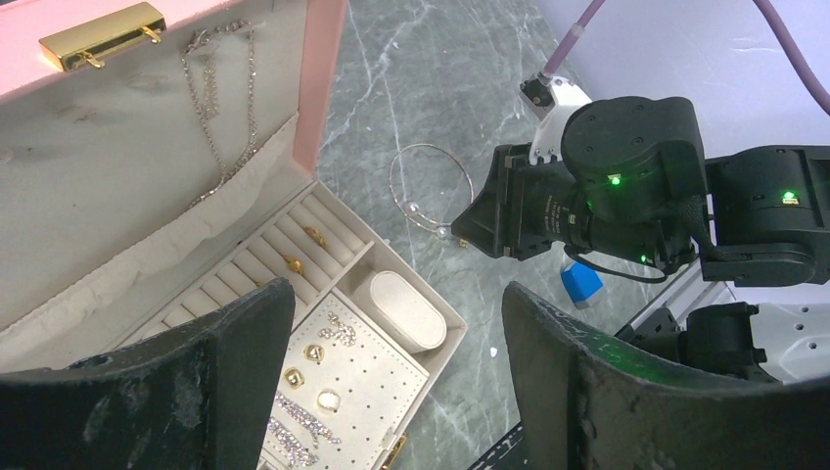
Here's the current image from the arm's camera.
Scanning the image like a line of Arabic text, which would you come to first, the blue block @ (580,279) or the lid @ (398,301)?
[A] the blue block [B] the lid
A

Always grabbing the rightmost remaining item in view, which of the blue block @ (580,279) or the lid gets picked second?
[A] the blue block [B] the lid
B

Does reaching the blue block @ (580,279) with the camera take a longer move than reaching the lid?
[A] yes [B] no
A

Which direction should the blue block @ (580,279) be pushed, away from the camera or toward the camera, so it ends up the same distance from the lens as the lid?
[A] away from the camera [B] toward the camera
B

